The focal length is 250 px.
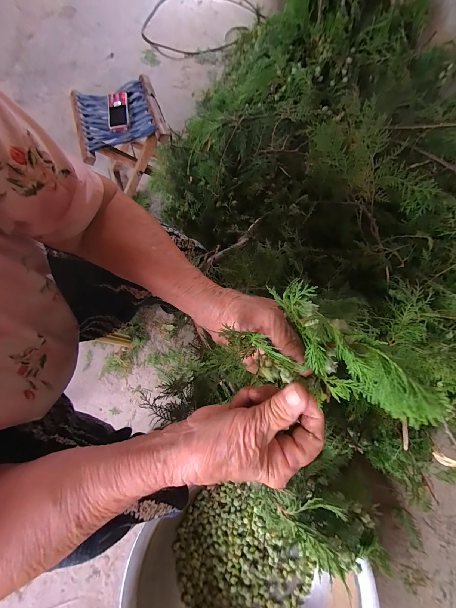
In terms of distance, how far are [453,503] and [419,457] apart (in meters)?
0.181

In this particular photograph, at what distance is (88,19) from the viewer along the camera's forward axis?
1.114 m

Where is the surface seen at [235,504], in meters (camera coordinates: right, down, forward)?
(0.018, 0.482, 0.604)

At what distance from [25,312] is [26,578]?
0.724 ft

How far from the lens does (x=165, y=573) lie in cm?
53.9

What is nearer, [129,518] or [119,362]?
[129,518]

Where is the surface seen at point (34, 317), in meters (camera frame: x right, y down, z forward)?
(-0.218, 0.015, 0.284)

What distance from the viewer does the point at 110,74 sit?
1.085 m

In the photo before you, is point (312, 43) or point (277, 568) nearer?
point (277, 568)

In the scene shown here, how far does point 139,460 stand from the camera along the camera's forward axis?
19.9 cm

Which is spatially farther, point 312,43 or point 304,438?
point 312,43

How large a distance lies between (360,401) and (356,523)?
185 millimetres

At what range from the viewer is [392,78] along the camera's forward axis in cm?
66.4

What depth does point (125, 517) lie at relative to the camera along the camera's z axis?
272 millimetres

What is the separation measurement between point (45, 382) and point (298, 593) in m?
0.700

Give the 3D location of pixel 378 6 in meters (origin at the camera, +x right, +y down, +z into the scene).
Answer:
(0.412, -0.815, 0.691)

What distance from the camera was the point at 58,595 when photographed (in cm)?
56.4

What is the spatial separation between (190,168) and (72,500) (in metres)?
0.786

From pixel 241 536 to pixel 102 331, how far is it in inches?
22.25

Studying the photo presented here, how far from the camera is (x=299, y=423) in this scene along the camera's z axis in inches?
8.54

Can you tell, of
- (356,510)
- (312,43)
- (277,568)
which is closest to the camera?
(356,510)

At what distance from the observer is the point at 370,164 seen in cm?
45.6

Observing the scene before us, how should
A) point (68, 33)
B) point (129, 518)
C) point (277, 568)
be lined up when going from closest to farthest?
point (129, 518) → point (277, 568) → point (68, 33)
